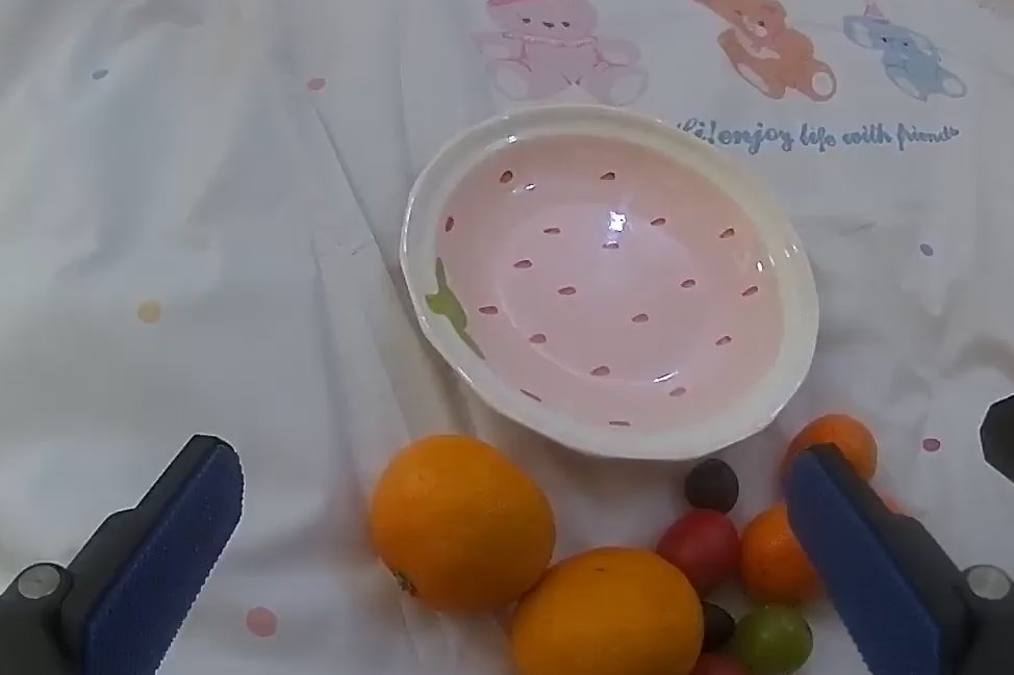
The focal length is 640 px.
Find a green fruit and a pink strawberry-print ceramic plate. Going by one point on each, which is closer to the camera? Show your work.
Green fruit: at (770, 642), depth ≈ 18.7 cm
Pink strawberry-print ceramic plate: at (603, 271), depth ≈ 31.1 cm
Comparison: 18.7 < 31.1
Closer to the camera: green fruit
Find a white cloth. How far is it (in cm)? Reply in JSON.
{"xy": [222, 55], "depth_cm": 32.9}
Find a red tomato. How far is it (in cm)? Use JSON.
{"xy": [702, 544], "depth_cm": 21.5}
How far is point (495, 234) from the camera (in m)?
0.310
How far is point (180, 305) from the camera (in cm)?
23.0
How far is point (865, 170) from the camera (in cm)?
37.9
